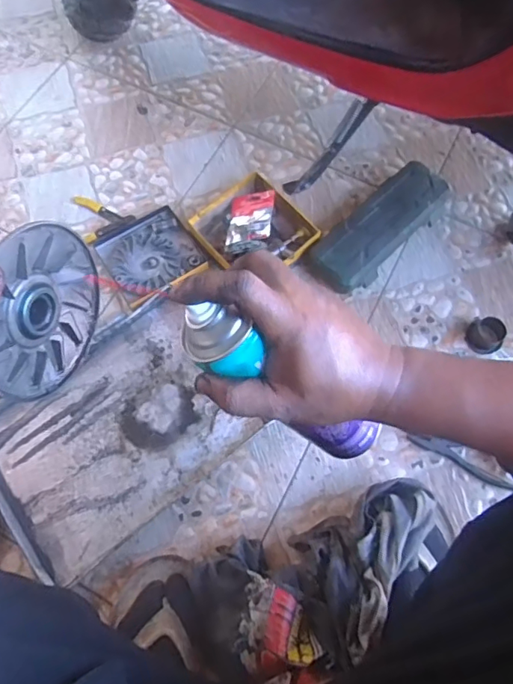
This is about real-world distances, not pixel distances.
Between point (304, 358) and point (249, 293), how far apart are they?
0.053 meters

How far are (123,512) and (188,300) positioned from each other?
552 millimetres

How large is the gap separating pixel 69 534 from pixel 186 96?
84.6 cm

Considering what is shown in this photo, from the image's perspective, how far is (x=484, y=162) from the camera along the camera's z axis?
0.988 meters

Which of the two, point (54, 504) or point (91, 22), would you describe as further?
point (91, 22)

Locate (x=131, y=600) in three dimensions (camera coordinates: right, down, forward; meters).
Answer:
(-0.165, 0.341, 0.696)

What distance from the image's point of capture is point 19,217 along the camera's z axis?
93.9 centimetres

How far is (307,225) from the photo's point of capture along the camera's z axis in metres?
0.871

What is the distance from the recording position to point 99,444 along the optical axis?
793 mm

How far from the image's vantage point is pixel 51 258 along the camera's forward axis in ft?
1.297

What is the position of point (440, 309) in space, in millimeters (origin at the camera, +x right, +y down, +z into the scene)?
(316, -56, 869)

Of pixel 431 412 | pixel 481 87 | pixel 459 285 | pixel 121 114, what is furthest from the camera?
pixel 121 114

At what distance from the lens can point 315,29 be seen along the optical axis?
0.704 m

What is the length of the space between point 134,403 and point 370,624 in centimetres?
44.9

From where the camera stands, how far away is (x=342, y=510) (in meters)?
0.755

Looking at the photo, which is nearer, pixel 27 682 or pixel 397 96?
pixel 27 682

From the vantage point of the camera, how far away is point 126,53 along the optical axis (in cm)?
108.3

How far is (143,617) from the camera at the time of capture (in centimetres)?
69.1

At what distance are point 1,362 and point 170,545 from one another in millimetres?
467

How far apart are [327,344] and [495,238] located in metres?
0.752

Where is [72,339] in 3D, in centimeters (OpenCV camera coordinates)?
(-15.6, -0.2, 43.6)

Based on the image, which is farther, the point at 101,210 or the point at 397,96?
the point at 101,210

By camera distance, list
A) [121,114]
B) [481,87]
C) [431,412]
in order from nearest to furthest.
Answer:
[431,412]
[481,87]
[121,114]
